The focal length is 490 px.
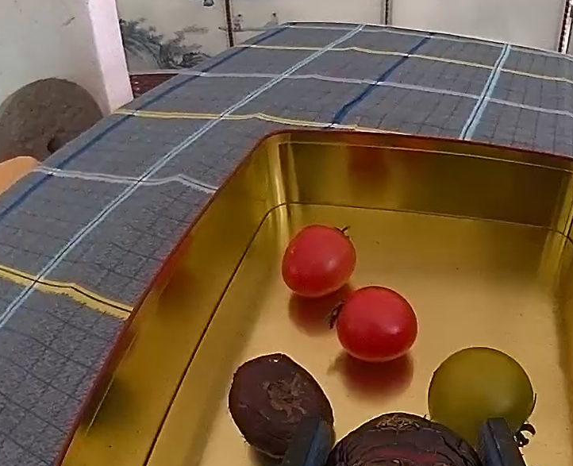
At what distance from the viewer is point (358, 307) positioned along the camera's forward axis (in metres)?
0.183

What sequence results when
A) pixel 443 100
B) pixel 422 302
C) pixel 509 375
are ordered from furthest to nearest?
pixel 443 100 > pixel 422 302 > pixel 509 375

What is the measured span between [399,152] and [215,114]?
22.5 centimetres

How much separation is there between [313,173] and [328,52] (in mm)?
340

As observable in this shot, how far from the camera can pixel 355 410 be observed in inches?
6.92

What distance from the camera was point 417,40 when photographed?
590 mm

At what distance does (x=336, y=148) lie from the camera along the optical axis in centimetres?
26.0

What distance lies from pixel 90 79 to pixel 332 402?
5.855 ft

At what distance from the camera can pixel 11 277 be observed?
279 millimetres

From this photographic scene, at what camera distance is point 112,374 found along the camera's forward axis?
0.487 ft

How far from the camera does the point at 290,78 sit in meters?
0.487

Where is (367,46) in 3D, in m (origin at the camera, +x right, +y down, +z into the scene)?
(0.089, -0.233, 0.571)

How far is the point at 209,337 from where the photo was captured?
21.4cm

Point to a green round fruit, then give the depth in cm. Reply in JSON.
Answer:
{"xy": [478, 393], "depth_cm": 14.0}

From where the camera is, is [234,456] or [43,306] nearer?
[234,456]

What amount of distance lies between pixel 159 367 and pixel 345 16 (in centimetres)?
123.5

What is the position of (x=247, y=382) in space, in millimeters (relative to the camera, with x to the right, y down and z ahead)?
(-15, 50, 161)

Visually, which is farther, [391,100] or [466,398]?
[391,100]
